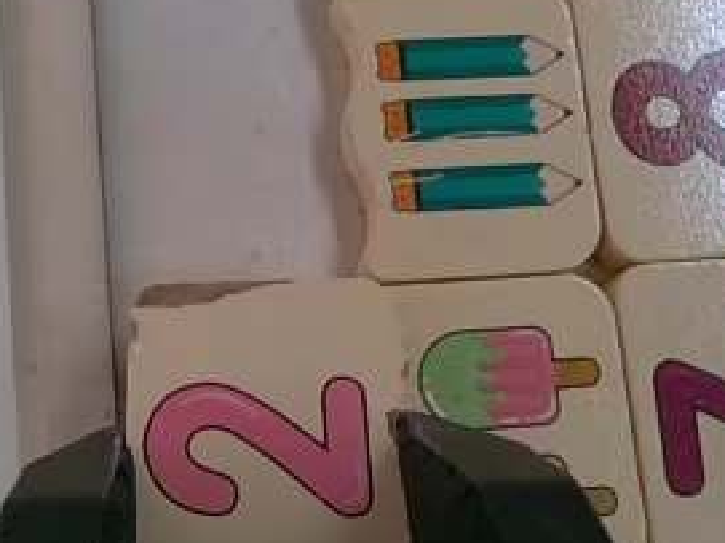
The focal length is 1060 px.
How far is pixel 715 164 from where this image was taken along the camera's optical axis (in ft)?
0.42

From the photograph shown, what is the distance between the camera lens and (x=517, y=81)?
0.13m

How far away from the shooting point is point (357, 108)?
122mm

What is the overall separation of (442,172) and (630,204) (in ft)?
0.07

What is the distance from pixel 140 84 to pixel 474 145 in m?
0.04

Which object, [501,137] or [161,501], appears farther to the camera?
[501,137]

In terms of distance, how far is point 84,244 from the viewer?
11.4 cm

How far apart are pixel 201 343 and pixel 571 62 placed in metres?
0.06

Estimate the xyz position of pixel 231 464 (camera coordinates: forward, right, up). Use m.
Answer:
(0.096, -0.012, -0.018)

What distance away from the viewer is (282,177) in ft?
0.40

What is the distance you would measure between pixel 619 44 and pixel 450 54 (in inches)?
0.79

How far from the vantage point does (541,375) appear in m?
0.12

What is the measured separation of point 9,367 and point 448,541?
5.2cm

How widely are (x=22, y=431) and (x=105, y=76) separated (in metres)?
0.04

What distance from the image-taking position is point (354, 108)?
4.81 inches

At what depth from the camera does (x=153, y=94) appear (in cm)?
12.0

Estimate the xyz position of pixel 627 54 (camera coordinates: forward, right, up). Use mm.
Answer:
(131, 30, 25)

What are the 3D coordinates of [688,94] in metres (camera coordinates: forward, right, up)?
(0.131, 0.037, 0.020)

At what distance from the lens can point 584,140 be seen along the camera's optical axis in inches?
5.00

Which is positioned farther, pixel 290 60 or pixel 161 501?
pixel 290 60

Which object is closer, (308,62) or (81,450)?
(81,450)
